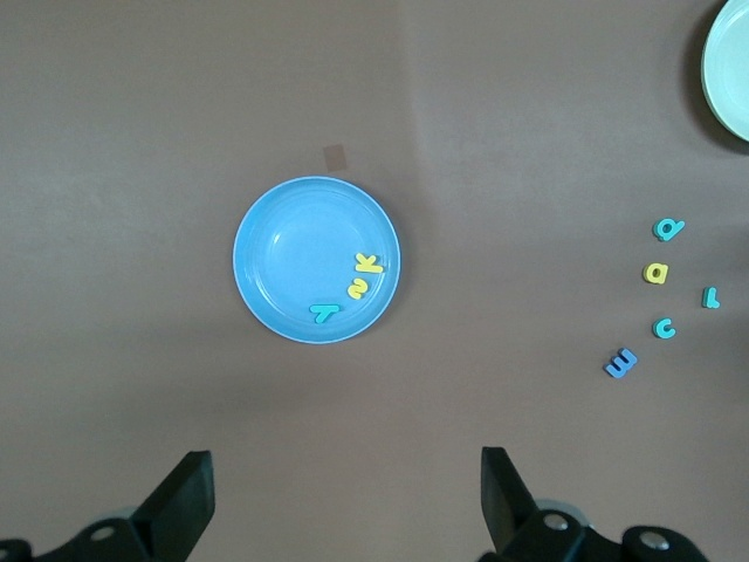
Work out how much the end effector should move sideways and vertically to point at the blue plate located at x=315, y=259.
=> Left by 2.6 in; up by 2.4 in
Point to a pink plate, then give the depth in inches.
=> The camera can't see the pink plate from here.
